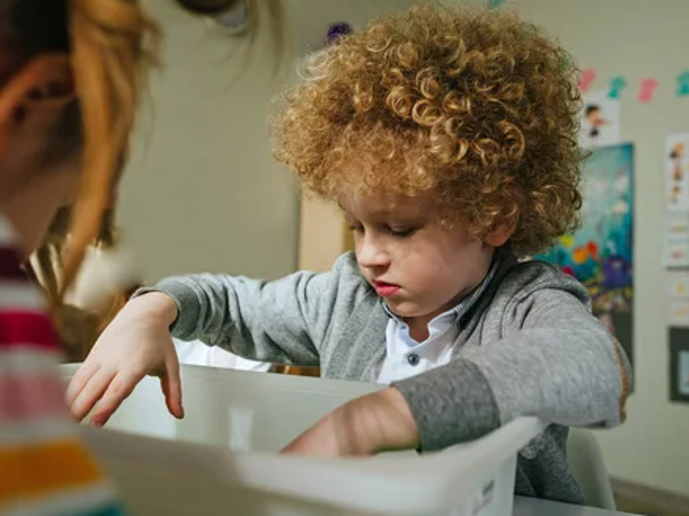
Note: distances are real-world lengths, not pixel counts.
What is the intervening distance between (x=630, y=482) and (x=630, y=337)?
1.12 feet

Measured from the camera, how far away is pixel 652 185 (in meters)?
1.74

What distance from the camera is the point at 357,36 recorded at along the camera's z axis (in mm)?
833

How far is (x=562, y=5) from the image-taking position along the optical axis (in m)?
1.92

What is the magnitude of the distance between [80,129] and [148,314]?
0.46 metres

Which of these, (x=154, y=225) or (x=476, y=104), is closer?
(x=476, y=104)

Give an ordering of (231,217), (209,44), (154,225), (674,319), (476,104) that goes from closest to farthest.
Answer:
(209,44), (476,104), (154,225), (231,217), (674,319)

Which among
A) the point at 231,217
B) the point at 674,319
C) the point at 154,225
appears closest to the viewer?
the point at 154,225

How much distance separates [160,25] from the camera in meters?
0.29

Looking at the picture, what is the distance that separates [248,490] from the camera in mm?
288

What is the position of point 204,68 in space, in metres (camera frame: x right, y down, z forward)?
(-0.11, -0.15, 0.56)

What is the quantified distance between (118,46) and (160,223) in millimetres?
847

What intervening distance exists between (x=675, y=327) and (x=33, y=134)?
1.69 m

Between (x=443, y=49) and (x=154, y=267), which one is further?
(x=154, y=267)

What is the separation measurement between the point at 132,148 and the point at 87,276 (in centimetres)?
24

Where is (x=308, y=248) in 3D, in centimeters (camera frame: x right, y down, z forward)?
(-8, -2, 165)

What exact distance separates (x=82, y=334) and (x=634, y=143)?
1.53m

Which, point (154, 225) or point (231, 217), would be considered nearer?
point (154, 225)

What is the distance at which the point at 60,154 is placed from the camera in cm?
27

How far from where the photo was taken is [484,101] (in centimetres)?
72

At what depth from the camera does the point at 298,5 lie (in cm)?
156

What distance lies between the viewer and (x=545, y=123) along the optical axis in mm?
751

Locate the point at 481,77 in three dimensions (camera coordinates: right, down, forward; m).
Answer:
(0.14, -0.18, 0.73)
